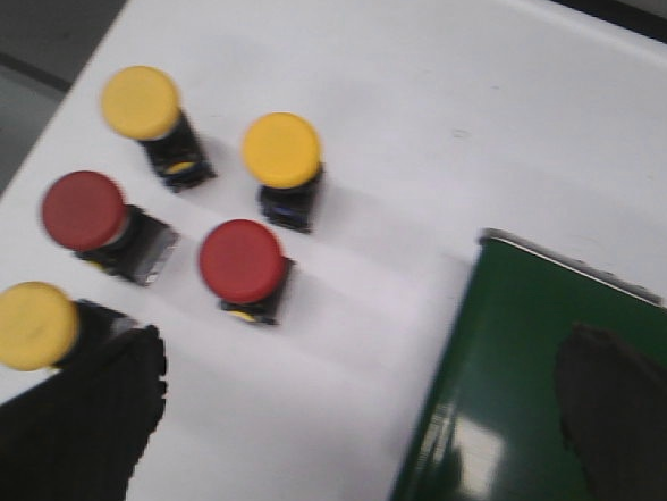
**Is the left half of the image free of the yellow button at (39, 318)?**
no

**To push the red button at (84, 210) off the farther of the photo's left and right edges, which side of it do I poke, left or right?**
left

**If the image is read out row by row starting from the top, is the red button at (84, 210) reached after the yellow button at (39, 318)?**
no

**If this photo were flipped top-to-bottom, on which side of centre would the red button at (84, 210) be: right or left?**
left

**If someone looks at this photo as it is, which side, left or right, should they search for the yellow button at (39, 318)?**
left

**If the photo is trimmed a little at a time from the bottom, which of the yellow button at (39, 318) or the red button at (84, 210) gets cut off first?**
the yellow button

